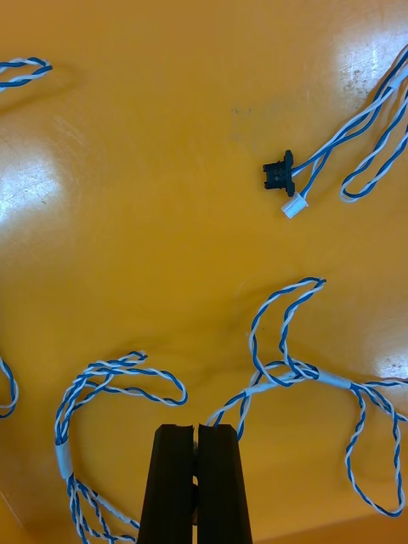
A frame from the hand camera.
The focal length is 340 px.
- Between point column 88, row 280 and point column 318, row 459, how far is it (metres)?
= 0.136
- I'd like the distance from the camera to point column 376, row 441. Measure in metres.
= 0.158
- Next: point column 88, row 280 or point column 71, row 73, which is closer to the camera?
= point column 71, row 73
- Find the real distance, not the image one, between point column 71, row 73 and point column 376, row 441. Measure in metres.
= 0.200
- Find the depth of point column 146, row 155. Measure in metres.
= 0.118
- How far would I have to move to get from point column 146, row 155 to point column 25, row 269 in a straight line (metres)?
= 0.064
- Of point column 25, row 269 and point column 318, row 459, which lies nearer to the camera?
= point column 25, row 269
